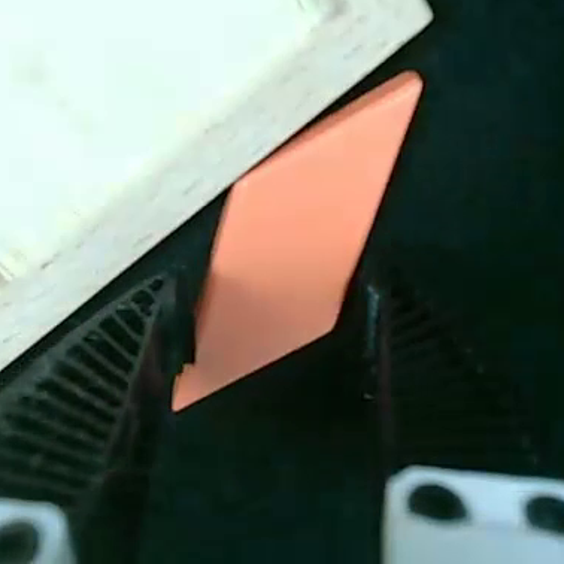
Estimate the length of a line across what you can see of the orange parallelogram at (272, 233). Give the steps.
True size ≈ 2.8 cm
Edge pixels: (222, 214), (356, 265)
Size in the image = √((356 - 222)² + (265 - 214)²) = 143 px
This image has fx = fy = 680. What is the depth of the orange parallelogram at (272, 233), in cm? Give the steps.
Depth = focal length × true size / size in the image = 680 × 2.8 / 143 = 13.3 cm
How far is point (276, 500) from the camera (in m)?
0.155
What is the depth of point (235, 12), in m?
0.112
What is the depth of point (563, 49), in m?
0.120
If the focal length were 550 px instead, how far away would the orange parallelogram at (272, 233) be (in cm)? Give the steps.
Depth = focal length × true size / size in the image = 550 × 2.8 / 143 = 10.8 cm
